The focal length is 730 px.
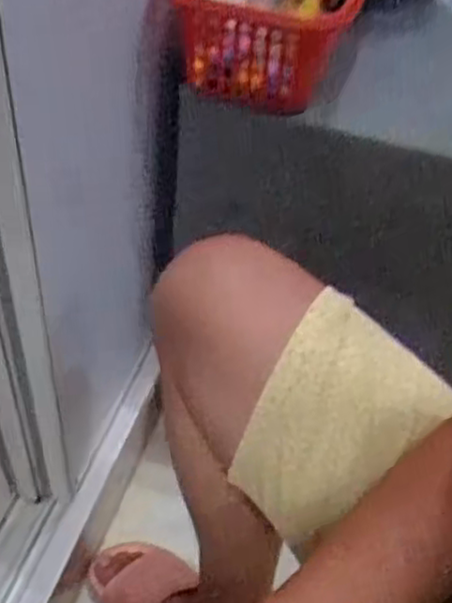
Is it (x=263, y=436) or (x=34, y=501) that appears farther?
(x=34, y=501)

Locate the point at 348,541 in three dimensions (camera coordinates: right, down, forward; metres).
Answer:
(0.072, 0.140, 0.409)

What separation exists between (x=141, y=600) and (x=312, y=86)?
0.51m

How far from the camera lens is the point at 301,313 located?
495 millimetres

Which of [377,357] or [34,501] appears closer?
[377,357]

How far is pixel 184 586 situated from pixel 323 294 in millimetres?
393

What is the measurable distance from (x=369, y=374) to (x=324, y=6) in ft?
1.02

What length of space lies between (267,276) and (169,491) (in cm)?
43.9

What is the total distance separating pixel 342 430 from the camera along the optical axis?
1.519ft

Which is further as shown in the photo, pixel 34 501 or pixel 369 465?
pixel 34 501

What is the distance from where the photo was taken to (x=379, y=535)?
1.327 feet

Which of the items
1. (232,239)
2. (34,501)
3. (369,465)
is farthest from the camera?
(34,501)

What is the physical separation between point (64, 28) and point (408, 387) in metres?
0.34

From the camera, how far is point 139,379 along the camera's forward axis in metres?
0.80

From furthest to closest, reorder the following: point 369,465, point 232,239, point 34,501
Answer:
1. point 34,501
2. point 232,239
3. point 369,465

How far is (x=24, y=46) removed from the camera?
20.39 inches

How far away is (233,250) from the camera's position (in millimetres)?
515

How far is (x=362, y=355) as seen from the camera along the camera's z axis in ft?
1.58

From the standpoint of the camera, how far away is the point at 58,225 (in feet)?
2.42

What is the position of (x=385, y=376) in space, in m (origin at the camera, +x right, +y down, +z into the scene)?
(0.105, 0.051, 0.480)

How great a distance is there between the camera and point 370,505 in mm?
425

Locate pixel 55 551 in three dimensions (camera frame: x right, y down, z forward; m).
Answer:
(-0.166, 0.244, 0.674)

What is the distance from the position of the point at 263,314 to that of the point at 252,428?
76 mm
